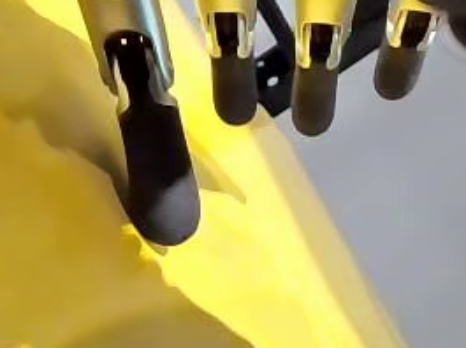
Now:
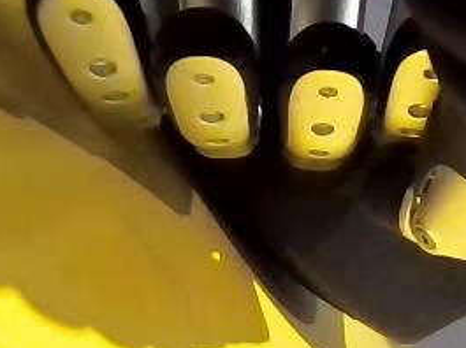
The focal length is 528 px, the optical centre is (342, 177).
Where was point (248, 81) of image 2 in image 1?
moved
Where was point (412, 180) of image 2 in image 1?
on the gripper
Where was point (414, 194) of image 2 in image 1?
on the gripper
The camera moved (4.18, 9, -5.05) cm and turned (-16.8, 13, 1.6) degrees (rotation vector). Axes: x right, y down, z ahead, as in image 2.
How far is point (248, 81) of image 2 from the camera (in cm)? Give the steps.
In image 1: it moved, so can't triangulate
Estimated depth ≈ 9.2 cm
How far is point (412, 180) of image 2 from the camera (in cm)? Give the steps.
In image 1: it moves with the camera, so can't triangulate
Estimated depth ≈ 9.9 cm
